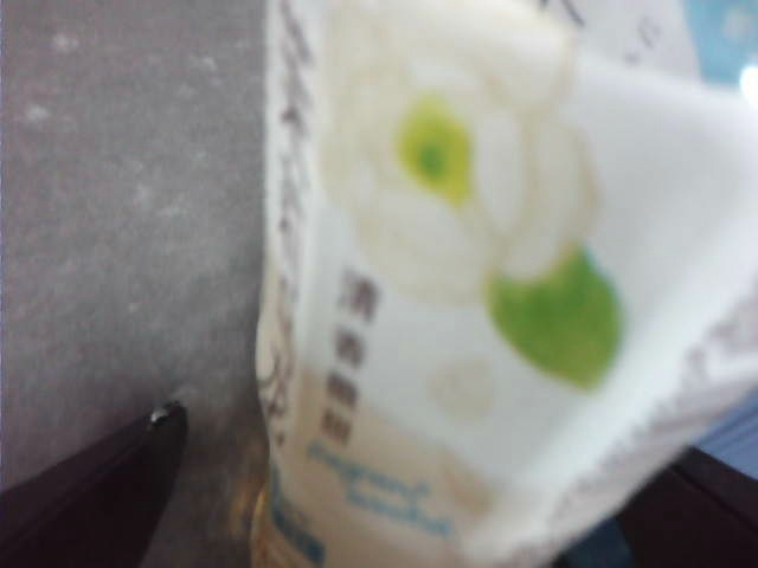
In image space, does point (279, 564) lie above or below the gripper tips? Below
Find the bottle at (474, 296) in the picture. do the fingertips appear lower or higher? Lower
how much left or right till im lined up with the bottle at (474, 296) Right: 17 mm
